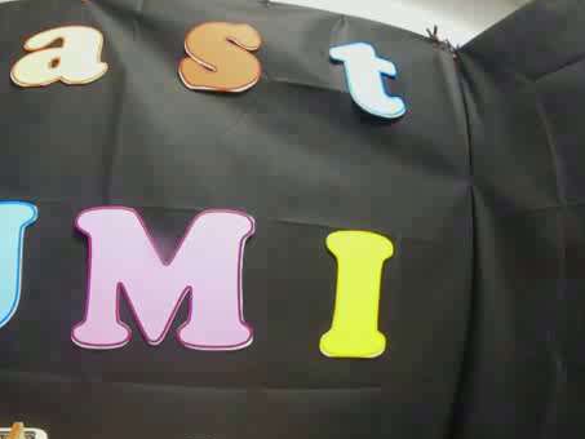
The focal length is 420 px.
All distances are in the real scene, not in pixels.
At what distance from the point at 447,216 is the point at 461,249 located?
0.098 m

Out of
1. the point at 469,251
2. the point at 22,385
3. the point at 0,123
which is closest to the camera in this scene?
the point at 22,385

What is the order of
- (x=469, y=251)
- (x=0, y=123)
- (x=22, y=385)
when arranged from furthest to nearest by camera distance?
1. (x=469, y=251)
2. (x=0, y=123)
3. (x=22, y=385)

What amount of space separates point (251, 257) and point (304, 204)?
17.3cm

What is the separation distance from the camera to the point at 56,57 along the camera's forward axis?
807mm

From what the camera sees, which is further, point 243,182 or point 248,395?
point 243,182

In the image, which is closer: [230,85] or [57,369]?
[57,369]

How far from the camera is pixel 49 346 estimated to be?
24.93 inches

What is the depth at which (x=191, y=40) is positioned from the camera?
3.053 feet

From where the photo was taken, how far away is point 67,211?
2.340ft

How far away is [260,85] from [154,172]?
349 mm

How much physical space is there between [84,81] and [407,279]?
0.859 metres

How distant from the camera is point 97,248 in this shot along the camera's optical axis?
706 millimetres

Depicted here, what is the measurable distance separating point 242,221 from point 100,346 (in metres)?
0.381

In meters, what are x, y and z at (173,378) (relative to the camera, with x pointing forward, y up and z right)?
(0.692, -0.330, -0.211)

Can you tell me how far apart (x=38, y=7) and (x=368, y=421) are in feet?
4.607

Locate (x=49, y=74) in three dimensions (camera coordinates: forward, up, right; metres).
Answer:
(0.791, 0.409, -0.505)

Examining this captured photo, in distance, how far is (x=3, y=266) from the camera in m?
0.641

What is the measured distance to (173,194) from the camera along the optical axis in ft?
2.602

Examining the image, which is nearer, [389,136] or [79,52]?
[79,52]

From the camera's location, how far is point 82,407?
62.0 centimetres

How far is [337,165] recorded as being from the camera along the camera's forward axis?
933 millimetres

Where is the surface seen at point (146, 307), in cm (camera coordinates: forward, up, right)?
(70.7, -17.8, -26.0)
